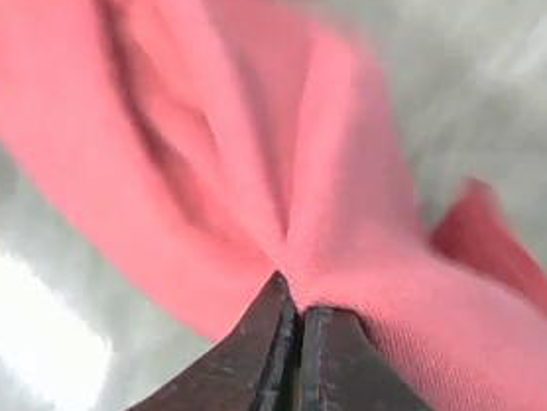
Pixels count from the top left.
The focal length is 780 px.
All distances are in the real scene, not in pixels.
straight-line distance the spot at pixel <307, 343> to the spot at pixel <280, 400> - 0.016 m
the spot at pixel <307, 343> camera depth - 0.104 m
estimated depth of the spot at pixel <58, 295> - 0.524 m
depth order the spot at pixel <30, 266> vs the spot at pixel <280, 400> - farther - the spot at pixel <30, 266>
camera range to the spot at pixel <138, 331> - 0.516 m
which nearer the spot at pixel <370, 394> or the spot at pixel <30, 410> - the spot at pixel <370, 394>
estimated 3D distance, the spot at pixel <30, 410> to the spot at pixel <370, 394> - 0.475 m
